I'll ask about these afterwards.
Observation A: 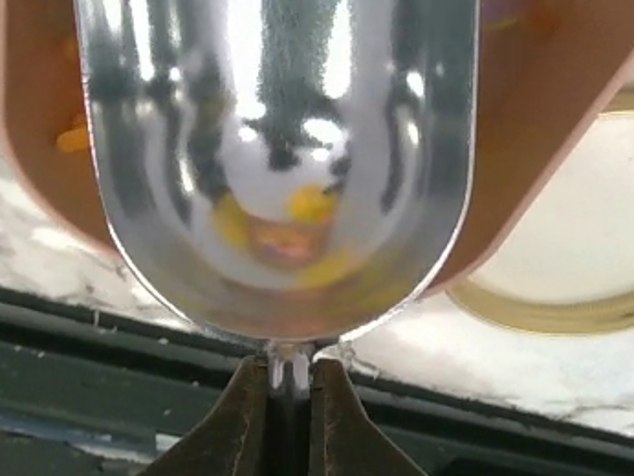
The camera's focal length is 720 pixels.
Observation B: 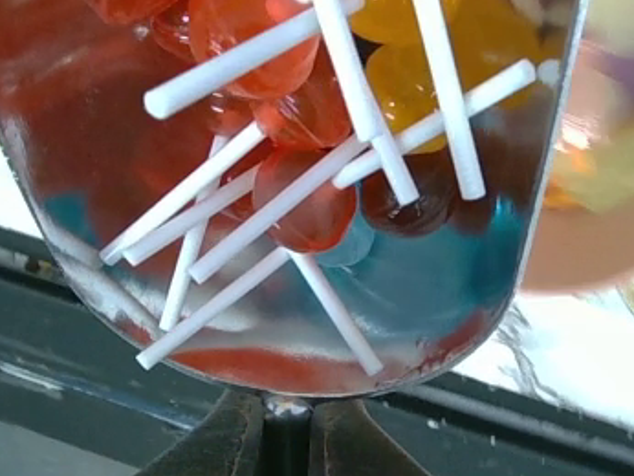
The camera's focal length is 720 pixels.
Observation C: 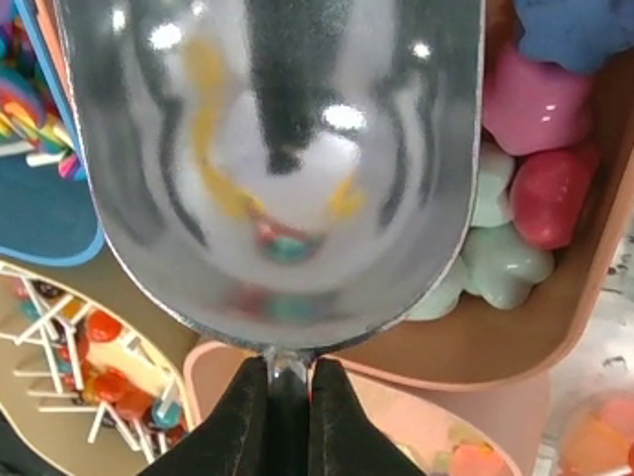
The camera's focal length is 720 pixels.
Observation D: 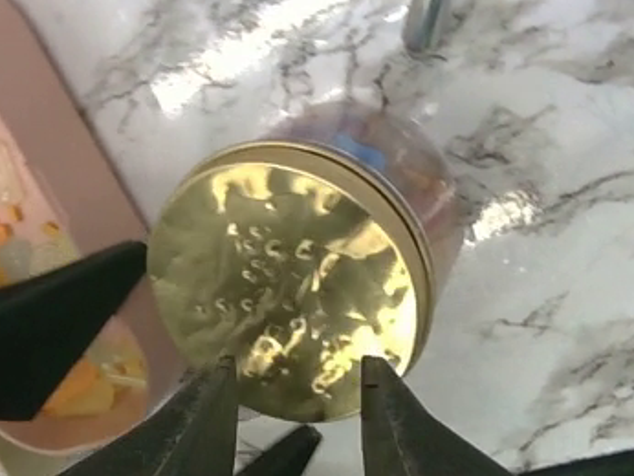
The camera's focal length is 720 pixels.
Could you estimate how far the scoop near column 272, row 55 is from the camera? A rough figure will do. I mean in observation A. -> 11 centimetres
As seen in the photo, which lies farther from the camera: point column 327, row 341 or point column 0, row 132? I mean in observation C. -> point column 0, row 132
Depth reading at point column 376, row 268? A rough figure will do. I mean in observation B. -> 10 centimetres
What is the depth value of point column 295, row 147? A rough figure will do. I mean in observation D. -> 19 centimetres
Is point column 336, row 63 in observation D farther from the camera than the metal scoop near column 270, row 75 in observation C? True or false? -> true
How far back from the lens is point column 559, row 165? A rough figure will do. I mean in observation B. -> 19 centimetres
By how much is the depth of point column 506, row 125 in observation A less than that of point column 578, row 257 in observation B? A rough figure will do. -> 3 centimetres
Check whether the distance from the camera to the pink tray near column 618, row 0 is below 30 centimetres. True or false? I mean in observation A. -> true
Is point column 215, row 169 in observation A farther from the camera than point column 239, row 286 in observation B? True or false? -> true
